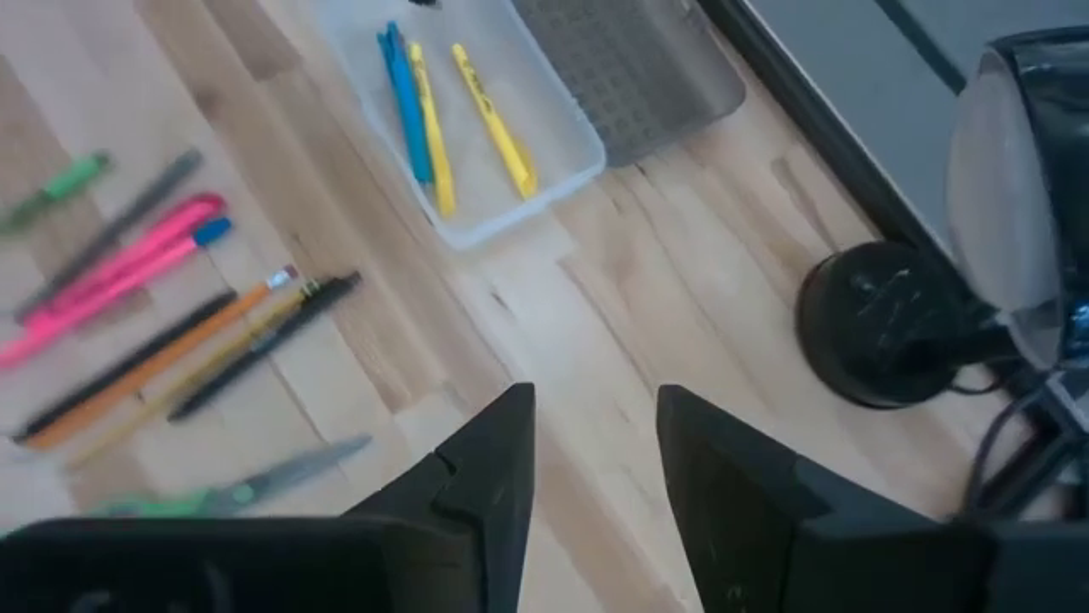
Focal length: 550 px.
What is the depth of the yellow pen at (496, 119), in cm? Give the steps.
Actual size: about 13.4 cm
Edges: (459, 44), (534, 194)
Size in the image = sqrt((534 - 459)^2 + (194 - 44)^2) = 168 px
Depth = focal length * actual size / size in the image = 550 * 13.4 / 168 = 43.9 cm
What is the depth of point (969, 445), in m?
0.43
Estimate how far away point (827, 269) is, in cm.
41.8
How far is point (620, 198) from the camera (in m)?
0.43
